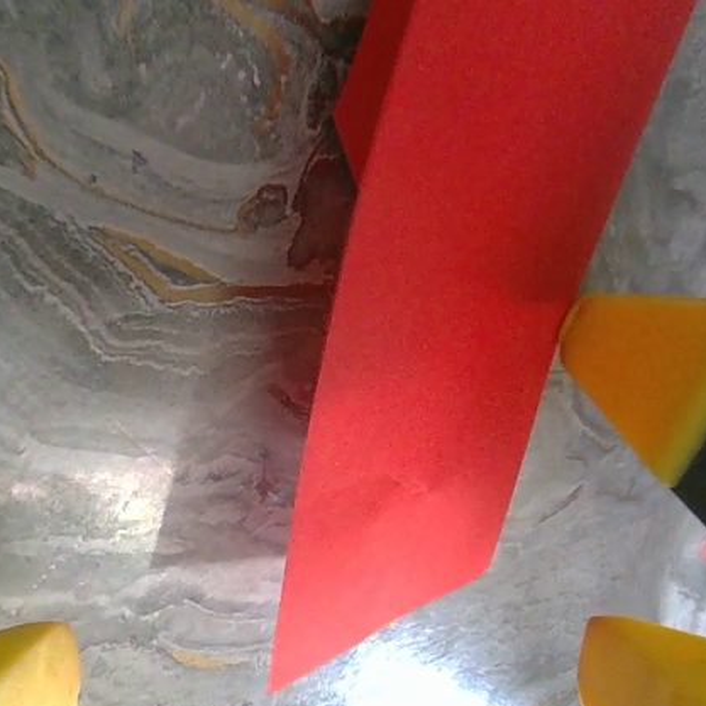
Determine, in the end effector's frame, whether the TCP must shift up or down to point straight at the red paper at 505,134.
up
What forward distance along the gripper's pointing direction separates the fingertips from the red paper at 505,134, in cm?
6.5
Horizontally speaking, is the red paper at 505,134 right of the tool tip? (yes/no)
yes
